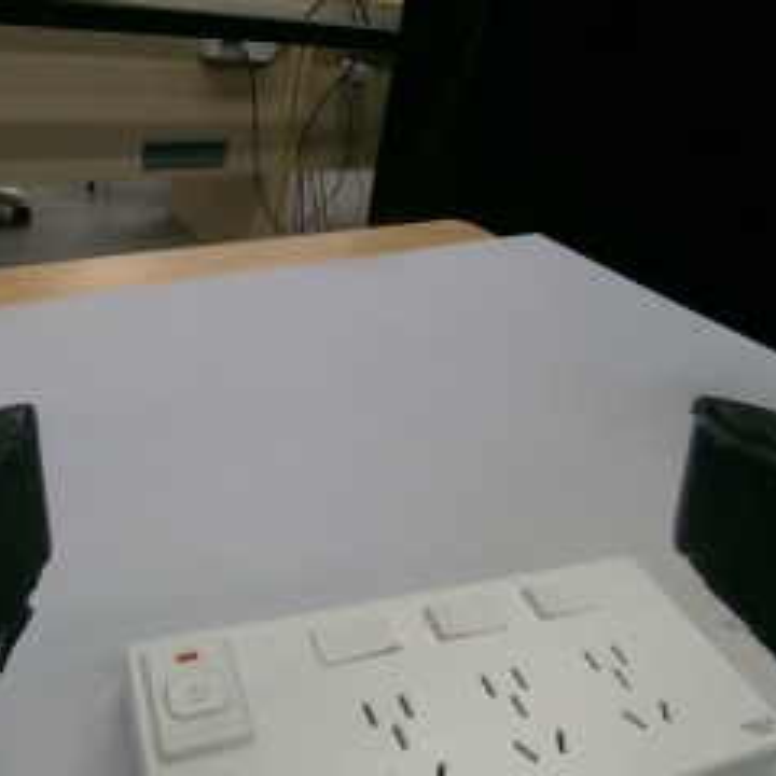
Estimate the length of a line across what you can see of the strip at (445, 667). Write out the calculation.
True span: about 21.6 cm
Edges: (127, 667), (732, 667)
Apparent span = 732 - 127 = 605 px
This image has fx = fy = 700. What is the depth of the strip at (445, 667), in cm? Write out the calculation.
Depth = focal length * true span / apparent span = 700 * 21.6 / 605 = 25.0 cm
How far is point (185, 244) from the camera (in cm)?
203.4
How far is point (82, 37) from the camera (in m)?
1.340
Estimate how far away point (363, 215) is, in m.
1.888
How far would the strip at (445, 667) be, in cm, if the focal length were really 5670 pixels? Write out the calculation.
Depth = focal length * true span / apparent span = 5670 * 21.6 / 605 = 202.4 cm
